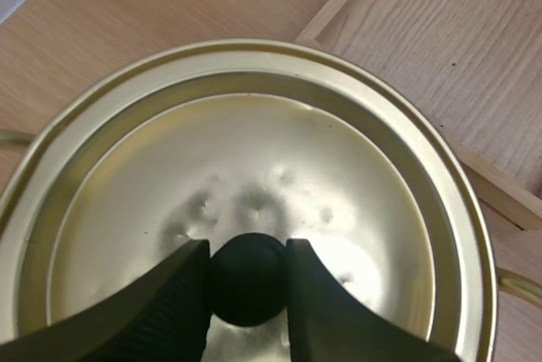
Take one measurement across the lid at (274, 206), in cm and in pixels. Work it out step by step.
Real size ≈ 16.6 cm
Edges: (7, 187), (483, 221)
Apparent size = √((483 - 7)² + (221 - 187)²) = 477 px
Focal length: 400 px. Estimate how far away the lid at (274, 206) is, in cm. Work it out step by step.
Depth = focal length × real size / apparent size = 400 × 16.6 / 477 = 13.9 cm
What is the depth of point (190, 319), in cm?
10.4
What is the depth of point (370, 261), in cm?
14.2
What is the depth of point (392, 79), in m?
0.223
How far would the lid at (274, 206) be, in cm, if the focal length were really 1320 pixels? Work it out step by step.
Depth = focal length × real size / apparent size = 1320 × 16.6 / 477 = 45.9 cm
